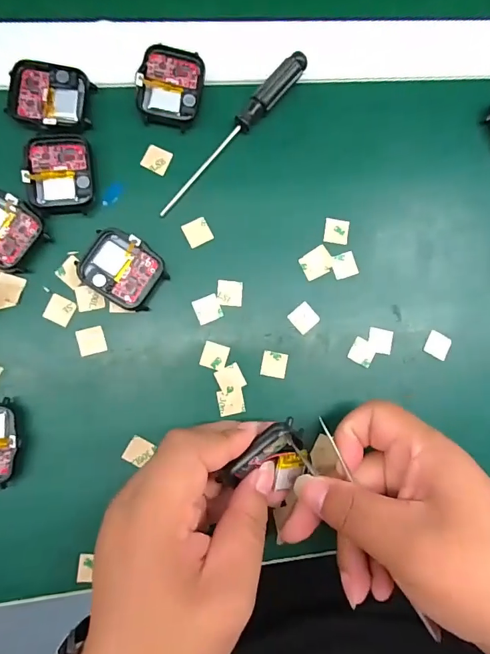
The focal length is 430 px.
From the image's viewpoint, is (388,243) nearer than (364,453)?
No

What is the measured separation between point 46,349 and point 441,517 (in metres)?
0.228

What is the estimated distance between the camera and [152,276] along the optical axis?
25.9 cm

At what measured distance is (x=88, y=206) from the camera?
0.260 m

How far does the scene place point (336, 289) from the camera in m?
0.274

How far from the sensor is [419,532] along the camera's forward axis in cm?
18.7

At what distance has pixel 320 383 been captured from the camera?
268 mm

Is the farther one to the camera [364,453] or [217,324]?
[217,324]

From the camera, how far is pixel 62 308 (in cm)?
25.8

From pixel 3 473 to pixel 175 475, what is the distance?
12.1 centimetres

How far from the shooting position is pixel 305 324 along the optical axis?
0.883 ft

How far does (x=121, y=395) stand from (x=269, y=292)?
10.9 cm

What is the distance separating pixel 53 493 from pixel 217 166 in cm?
21.7

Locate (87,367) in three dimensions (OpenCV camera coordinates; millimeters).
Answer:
(-92, 24, 257)

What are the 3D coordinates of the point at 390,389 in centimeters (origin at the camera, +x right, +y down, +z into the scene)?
(9.2, 4.0, 27.0)

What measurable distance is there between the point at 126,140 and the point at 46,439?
0.185m

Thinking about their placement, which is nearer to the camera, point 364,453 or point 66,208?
point 364,453

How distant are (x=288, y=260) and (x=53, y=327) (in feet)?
0.481

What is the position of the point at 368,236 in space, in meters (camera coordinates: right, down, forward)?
(0.080, -0.059, 0.278)

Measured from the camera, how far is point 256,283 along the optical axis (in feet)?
0.883

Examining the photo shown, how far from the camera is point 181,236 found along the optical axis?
268 millimetres
